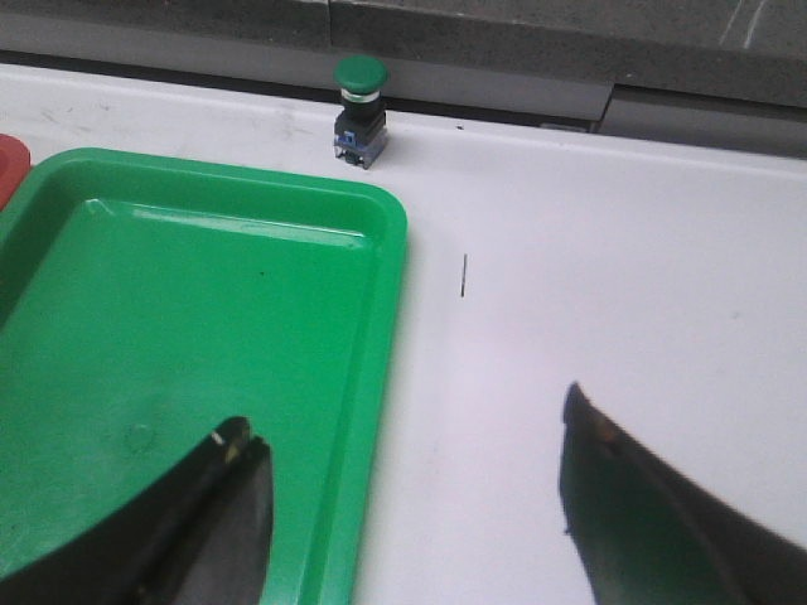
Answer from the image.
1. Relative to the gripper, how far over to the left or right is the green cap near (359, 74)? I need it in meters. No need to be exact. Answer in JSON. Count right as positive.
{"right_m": -0.03}
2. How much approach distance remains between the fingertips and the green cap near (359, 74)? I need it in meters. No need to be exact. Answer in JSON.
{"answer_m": 0.37}
